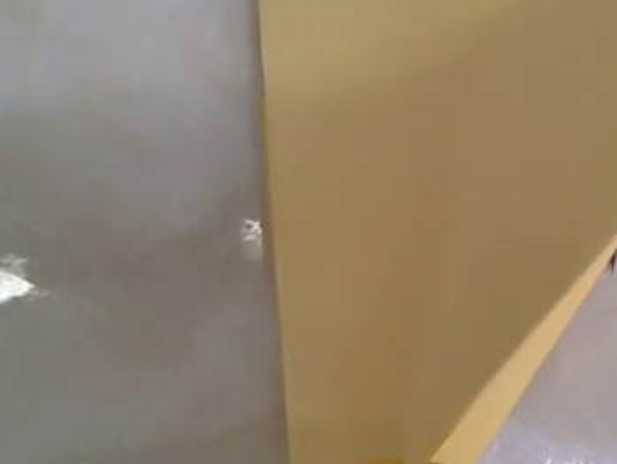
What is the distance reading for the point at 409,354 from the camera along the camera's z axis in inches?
4.73

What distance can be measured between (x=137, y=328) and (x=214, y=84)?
0.040 metres

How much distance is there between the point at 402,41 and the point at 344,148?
22 millimetres

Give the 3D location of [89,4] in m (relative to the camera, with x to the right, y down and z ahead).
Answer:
(-0.033, -0.035, 0.111)

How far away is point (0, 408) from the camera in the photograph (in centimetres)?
10.8

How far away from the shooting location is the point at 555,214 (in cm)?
12.7

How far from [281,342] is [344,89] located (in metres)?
0.044

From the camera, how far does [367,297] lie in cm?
11.9

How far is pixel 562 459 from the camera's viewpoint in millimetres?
126

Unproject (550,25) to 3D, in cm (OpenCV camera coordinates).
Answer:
(4.6, -4.0, 13.0)

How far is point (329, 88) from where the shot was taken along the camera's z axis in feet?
0.391

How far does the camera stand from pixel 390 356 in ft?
0.392

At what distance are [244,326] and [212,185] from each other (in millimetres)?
23

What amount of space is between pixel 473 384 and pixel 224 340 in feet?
0.144

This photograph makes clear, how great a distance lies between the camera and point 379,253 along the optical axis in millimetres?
120

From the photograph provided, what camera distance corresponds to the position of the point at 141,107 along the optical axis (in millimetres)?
113

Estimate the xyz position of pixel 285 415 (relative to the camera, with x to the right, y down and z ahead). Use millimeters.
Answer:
(-4, 30, 116)

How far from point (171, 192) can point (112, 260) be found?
14mm
